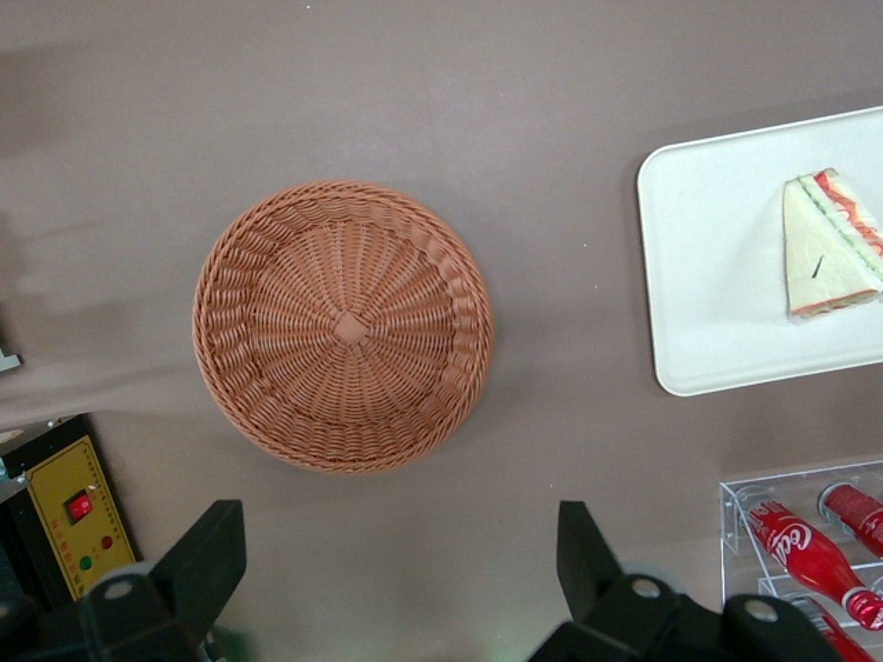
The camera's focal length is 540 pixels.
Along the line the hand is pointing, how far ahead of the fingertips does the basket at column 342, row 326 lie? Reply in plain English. To be level with the basket at column 342, row 326, the gripper must still advance 40.6 centimeters.
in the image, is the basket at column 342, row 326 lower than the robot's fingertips No.
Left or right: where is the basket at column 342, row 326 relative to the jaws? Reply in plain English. To reach the basket at column 342, row 326, the hand has to go left.
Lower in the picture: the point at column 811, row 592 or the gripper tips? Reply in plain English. In the picture, the point at column 811, row 592 appears lower than the gripper tips.
